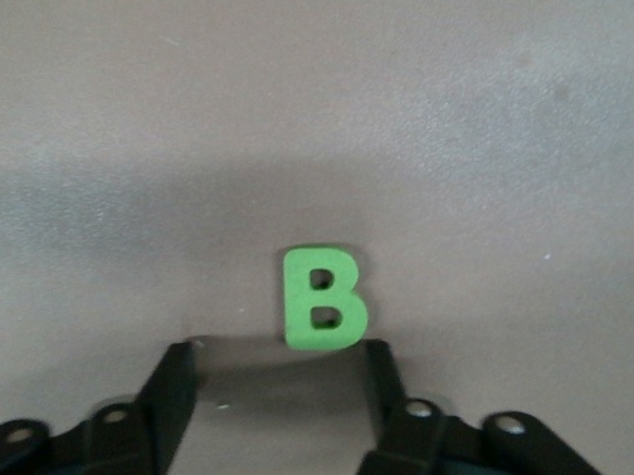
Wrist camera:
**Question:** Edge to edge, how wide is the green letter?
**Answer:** 1 inch.

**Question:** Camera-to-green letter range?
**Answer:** 6 inches.

